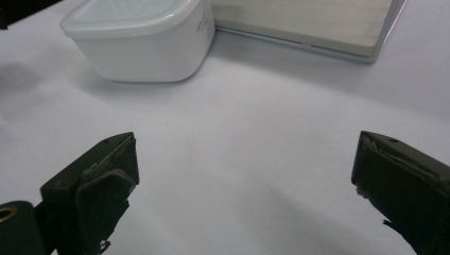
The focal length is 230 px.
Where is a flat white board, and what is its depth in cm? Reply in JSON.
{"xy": [309, 21], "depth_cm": 22.6}
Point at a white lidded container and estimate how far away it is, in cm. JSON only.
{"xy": [141, 39], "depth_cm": 18.4}
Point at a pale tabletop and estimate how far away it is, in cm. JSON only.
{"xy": [249, 121], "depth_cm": 17.9}
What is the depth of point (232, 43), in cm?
25.3
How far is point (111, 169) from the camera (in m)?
0.071
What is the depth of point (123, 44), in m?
0.191
